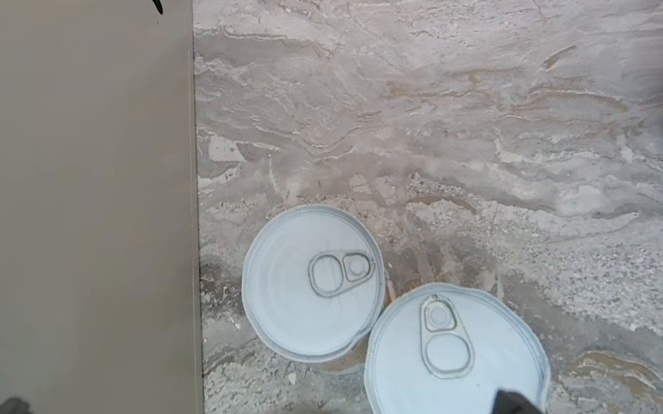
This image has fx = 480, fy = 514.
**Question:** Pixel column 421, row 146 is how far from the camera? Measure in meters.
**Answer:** About 0.333 meters.

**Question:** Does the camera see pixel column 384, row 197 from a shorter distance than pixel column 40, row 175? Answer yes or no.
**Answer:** No

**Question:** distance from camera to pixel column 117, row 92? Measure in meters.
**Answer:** The camera is 0.265 meters from pixel column 117, row 92.

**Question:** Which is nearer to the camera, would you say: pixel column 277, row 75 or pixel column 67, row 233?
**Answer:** Pixel column 67, row 233 is closest.

